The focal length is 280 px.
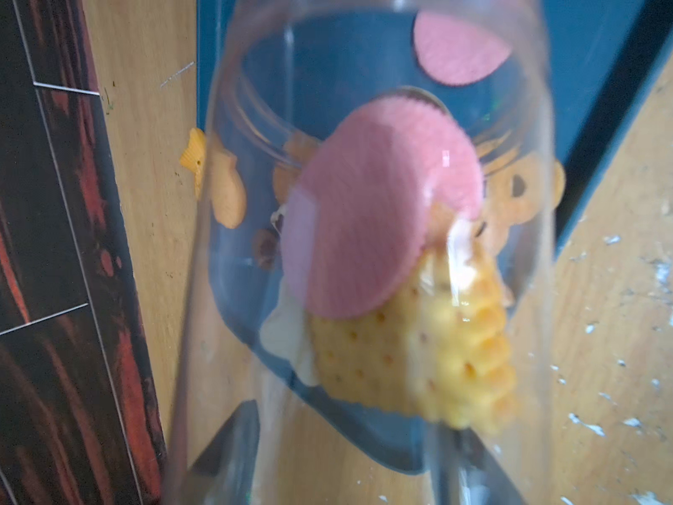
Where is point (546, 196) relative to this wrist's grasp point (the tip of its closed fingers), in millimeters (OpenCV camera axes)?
(79, -72, 13)

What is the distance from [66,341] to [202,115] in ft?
1.099

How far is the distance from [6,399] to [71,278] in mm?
130

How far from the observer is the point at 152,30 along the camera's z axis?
21.8 cm

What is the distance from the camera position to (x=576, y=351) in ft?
0.387

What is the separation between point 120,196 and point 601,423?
0.415 metres

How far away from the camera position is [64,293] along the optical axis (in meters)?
0.329

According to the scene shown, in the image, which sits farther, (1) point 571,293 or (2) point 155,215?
(2) point 155,215

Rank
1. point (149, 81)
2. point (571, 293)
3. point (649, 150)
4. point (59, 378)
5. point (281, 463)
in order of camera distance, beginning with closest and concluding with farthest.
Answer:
point (281, 463), point (649, 150), point (571, 293), point (149, 81), point (59, 378)

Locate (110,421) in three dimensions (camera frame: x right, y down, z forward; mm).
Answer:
(-319, 223, 399)

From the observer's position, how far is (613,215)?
0.102m

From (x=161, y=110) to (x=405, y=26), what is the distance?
211 mm

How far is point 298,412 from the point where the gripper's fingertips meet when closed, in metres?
0.149

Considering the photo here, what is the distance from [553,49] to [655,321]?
3.93 inches

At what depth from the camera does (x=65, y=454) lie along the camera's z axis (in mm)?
360

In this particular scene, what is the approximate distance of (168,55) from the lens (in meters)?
0.214

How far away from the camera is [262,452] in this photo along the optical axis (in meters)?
0.213

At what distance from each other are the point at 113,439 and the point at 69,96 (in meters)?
0.422

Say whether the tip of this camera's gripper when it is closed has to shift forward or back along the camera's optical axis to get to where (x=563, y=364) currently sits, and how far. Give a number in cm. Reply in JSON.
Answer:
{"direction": "forward", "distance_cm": 2.7}

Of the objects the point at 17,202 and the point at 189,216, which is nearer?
the point at 189,216

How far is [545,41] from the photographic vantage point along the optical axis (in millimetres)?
98

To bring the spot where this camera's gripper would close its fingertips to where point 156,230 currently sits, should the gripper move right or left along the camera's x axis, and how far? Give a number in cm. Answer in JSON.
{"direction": "left", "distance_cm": 18.1}

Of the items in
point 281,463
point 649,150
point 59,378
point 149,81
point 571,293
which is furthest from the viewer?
point 59,378

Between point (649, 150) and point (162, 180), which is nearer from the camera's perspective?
point (649, 150)

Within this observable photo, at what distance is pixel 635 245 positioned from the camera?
0.332 feet

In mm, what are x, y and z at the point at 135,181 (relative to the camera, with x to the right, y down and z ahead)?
(-201, -66, 284)

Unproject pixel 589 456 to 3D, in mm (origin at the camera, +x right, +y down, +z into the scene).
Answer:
(114, 86, 125)
